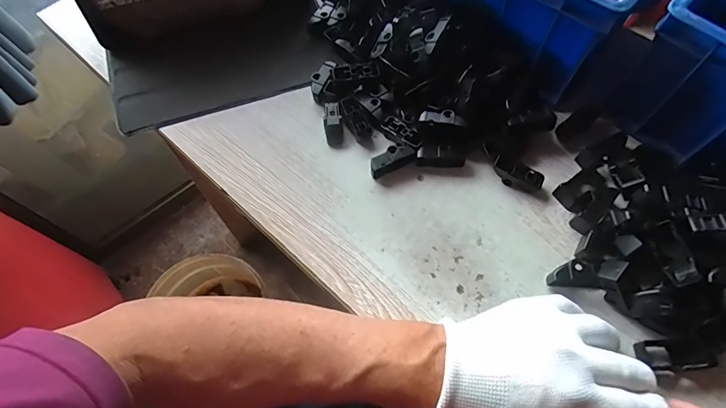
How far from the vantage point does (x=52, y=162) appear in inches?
41.02

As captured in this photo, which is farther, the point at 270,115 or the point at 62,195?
the point at 62,195

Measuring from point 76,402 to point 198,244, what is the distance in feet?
3.298

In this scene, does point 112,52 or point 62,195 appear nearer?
point 112,52

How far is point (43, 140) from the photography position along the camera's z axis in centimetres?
101.2

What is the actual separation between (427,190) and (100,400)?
0.297 m

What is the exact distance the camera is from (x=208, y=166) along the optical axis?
1.357 feet

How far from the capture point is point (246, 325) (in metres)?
0.286

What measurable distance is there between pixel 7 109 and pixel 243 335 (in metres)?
0.494

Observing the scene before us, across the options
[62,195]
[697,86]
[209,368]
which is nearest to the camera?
[209,368]

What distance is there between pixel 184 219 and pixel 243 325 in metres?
1.028

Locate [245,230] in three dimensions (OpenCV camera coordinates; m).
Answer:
(-0.330, 0.075, 1.168)

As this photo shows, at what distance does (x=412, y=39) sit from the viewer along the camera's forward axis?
41.0 centimetres

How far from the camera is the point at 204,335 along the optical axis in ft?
0.909

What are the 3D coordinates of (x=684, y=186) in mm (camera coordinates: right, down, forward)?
(280, -15, 366)

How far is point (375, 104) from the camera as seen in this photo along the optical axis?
0.427 meters

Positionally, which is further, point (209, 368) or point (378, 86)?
point (378, 86)

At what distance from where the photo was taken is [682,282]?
0.320 metres

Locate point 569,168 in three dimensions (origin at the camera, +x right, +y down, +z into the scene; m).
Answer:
(0.200, -0.034, 0.404)

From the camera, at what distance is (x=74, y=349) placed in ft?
0.816

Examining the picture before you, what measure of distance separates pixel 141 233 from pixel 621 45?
1.167m

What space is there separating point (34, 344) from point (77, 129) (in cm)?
108.9

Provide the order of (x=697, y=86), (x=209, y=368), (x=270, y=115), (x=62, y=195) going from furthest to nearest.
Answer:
(x=62, y=195) > (x=270, y=115) > (x=697, y=86) > (x=209, y=368)
